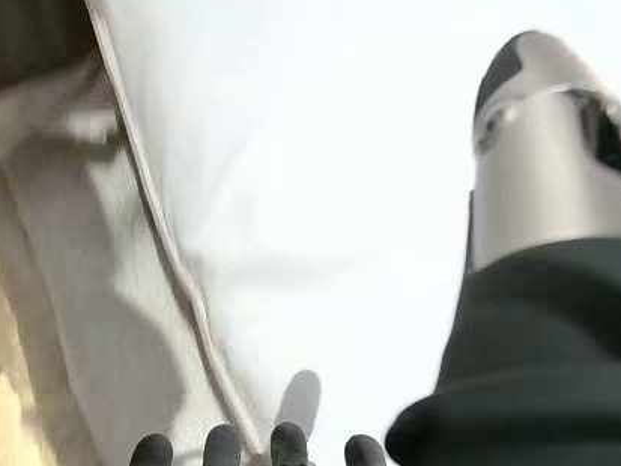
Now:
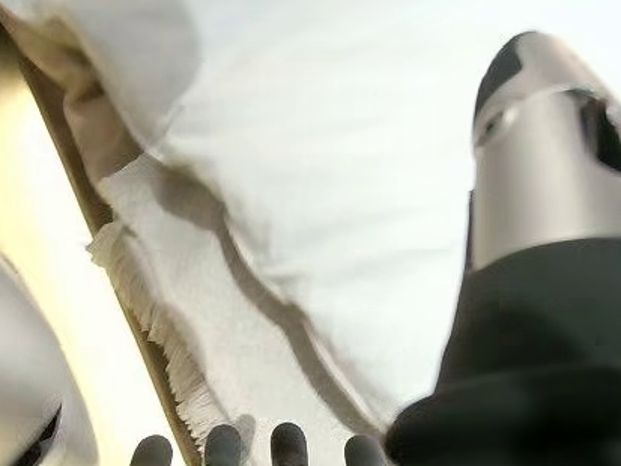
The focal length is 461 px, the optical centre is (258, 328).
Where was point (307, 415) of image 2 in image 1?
out of view
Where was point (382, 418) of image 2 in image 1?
out of view
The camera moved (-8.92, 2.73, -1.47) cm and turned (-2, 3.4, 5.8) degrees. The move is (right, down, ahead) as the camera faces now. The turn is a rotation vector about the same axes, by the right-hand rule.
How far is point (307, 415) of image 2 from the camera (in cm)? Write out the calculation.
Same point in image 1: out of view, so can't triangulate
Estimated depth ≈ 36.3 cm
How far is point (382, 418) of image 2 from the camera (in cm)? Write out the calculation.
Same point in image 1: out of view, so can't triangulate
Estimated depth ≈ 32.4 cm
